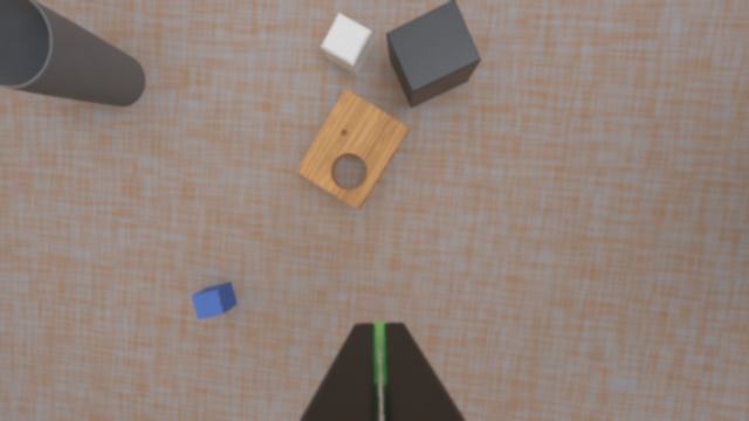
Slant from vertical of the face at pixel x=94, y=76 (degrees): 4
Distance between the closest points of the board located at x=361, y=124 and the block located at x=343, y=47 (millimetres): 13
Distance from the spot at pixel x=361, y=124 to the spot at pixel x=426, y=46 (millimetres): 66
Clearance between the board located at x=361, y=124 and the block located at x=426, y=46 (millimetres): 13
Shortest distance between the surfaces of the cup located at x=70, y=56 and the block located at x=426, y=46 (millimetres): 178
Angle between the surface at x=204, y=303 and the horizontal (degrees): 0
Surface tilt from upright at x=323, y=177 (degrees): 90
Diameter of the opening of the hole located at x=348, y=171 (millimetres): 25
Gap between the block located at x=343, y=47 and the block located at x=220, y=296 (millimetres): 180
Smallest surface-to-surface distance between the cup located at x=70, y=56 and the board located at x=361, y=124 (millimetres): 133
